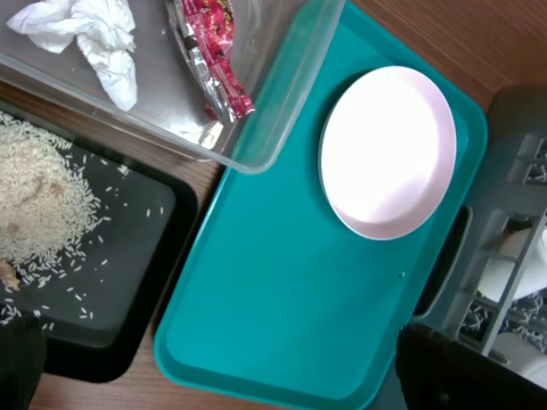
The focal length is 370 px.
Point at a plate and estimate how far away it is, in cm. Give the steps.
Location: (389, 132)
Opposite edges: (387, 67), (387, 239)
Apparent span = 239 − 67 = 172 px
Physical span ≈ 18.6 cm
Distance = focal length × physical span / apparent span = 370 × 18.6 / 172 = 40.0 cm
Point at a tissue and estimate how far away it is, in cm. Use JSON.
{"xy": [55, 21], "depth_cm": 25.4}
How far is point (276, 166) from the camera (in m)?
0.375
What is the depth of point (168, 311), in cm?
33.9
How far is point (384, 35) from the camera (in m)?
0.381
